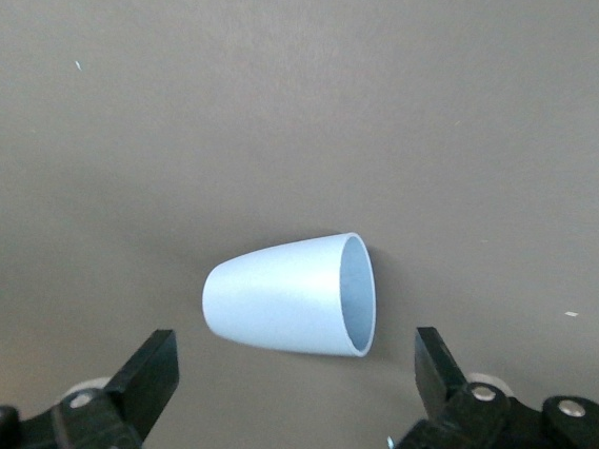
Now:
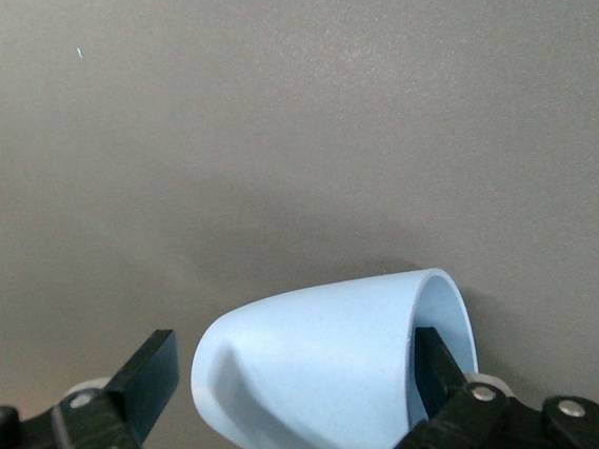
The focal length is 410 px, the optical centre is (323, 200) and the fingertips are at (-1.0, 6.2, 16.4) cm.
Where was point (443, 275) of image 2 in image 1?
[357, 236]
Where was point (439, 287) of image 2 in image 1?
[354, 244]
